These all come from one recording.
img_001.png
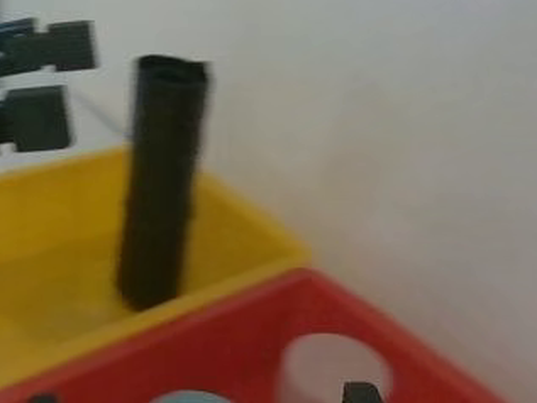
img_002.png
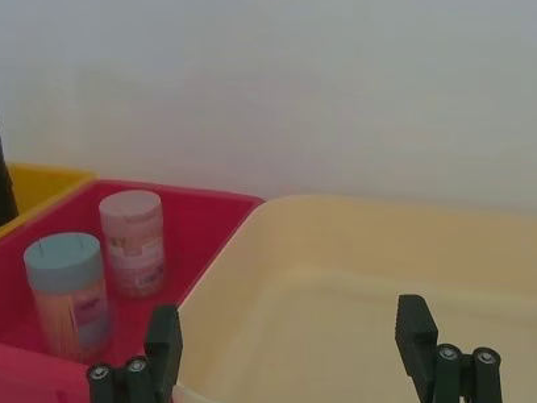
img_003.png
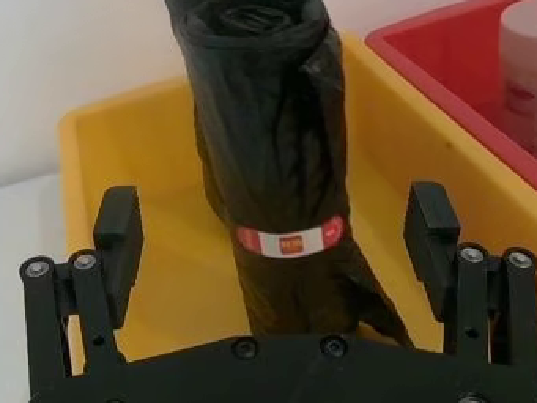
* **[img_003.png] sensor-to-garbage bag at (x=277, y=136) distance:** 18.3 centimeters
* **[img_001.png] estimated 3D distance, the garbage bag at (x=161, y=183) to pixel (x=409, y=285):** 17.1 centimeters
